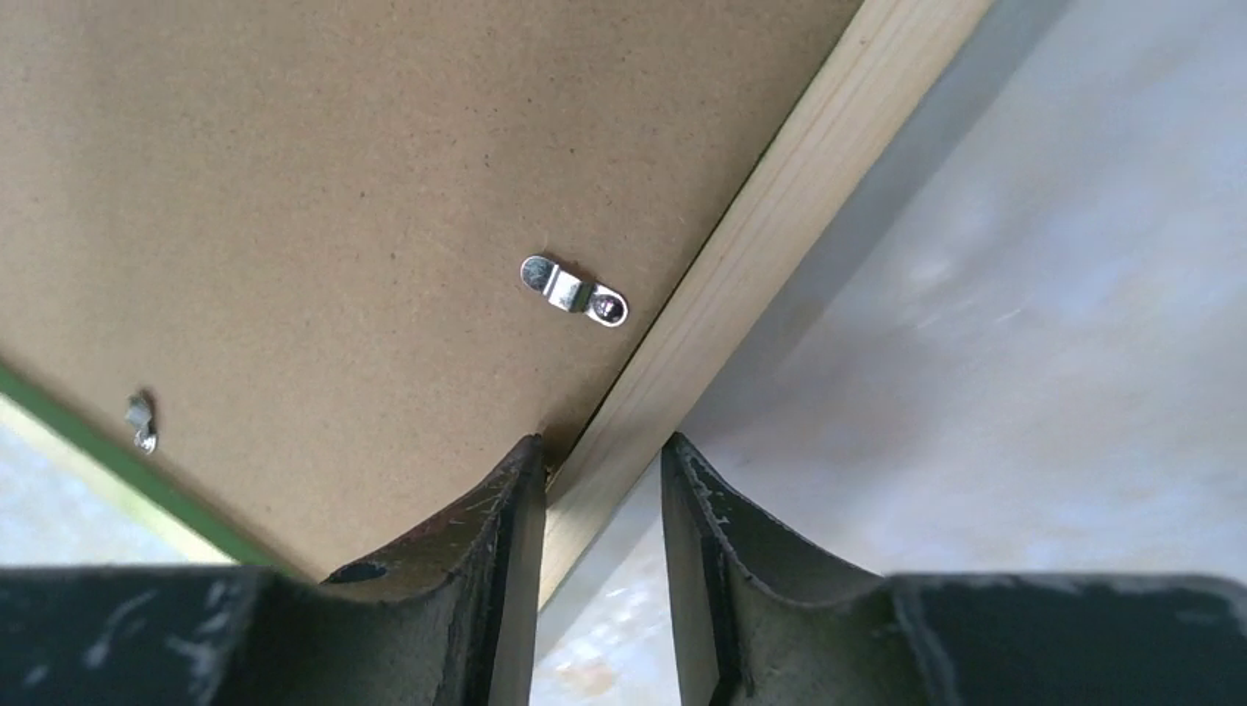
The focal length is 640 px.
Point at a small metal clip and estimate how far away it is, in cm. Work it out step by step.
Pixel: (578, 294)
Opposite edges: (522, 267), (625, 318)
Size in pixels = √((625 − 522)² + (318 − 267)²) = 115 px
Real size ≈ 2.6 cm
Distance = focal length × real size / size in pixels = 640 × 2.6 / 115 = 14.5 cm
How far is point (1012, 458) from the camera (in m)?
0.128
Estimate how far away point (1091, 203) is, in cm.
10.7
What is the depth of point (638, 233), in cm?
13.2
